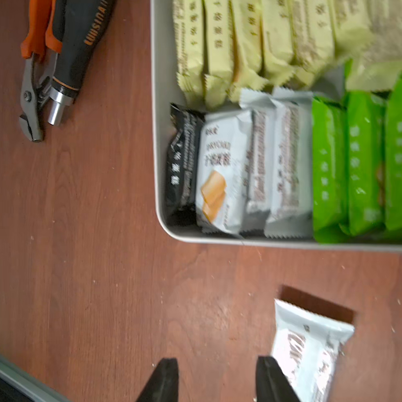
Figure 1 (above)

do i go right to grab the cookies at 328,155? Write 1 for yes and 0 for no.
1

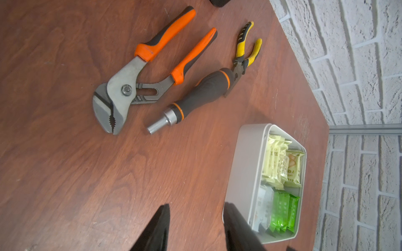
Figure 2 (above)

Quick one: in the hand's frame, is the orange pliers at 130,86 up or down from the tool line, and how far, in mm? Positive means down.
-56

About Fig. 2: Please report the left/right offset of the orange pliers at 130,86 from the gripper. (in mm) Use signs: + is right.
-73

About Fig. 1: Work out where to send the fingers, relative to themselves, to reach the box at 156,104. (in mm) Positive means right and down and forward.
[-48, -70, 142]

